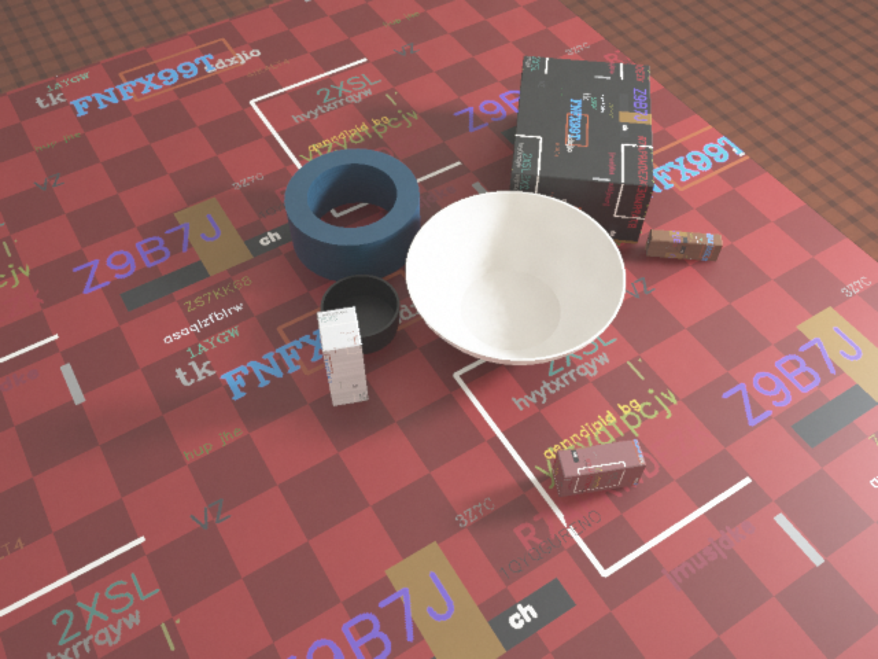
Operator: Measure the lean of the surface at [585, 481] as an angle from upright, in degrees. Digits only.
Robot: 1
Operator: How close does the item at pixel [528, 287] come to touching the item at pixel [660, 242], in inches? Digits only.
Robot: 2.4
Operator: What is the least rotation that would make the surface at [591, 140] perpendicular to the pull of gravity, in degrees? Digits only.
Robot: 0
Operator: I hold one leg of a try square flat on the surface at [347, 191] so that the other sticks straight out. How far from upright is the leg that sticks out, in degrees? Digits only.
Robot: 90
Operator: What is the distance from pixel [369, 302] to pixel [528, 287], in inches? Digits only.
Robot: 5.3
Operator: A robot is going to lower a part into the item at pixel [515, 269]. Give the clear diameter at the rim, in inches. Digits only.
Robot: 6.5
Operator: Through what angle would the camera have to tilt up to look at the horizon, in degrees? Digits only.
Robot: 54
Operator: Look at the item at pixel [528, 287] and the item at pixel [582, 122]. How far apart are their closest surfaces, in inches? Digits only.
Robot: 0.2
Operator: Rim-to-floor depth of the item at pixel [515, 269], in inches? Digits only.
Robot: 2.0
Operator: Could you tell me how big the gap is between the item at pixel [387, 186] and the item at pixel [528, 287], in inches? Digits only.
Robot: 0.8
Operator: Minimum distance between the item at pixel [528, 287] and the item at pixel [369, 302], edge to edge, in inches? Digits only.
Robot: 0.7
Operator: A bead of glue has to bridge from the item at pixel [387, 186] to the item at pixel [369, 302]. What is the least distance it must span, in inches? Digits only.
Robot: 0.5
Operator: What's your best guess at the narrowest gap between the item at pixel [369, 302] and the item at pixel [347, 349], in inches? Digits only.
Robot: 0.3
